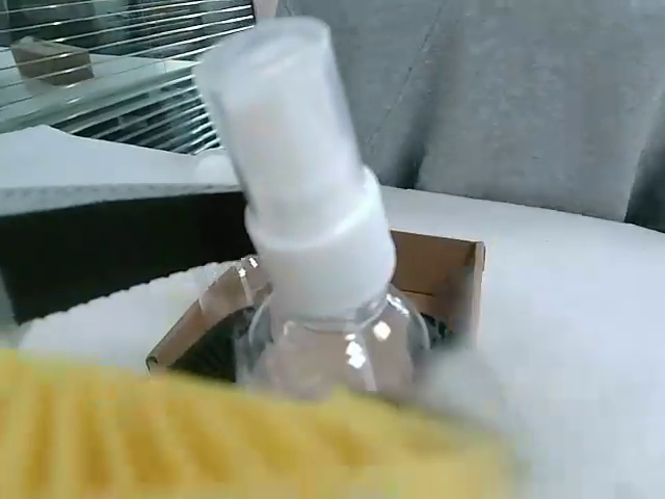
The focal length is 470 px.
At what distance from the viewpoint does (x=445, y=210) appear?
1.641 feet

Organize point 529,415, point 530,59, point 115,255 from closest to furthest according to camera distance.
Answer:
point 115,255
point 529,415
point 530,59

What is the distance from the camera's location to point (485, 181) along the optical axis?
496 millimetres

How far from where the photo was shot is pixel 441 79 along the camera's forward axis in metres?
0.444

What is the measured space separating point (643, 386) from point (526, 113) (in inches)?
9.95

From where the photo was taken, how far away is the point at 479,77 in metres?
0.426

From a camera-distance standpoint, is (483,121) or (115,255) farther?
(483,121)

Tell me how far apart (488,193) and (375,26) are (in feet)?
0.674

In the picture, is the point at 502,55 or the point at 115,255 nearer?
the point at 115,255

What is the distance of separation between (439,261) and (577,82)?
8.04 inches

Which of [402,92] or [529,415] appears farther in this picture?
[402,92]

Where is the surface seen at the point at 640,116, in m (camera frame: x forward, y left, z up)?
(0.398, -0.254, 0.113)

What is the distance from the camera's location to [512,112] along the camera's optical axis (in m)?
0.436

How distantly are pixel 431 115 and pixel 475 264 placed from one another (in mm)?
213

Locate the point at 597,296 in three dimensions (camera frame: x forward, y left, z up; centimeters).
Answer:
(36.9, -20.1, -3.7)

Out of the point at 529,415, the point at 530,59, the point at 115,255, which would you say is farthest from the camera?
the point at 530,59

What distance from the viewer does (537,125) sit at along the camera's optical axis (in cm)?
43.4

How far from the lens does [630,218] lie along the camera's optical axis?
47.2 cm

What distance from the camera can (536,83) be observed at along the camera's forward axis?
1.347ft

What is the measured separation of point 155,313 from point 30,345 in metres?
0.083

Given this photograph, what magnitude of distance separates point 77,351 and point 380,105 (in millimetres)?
360

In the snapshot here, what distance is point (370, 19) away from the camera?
0.440m

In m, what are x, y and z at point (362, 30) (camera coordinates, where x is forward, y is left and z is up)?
(0.451, -0.020, 0.211)
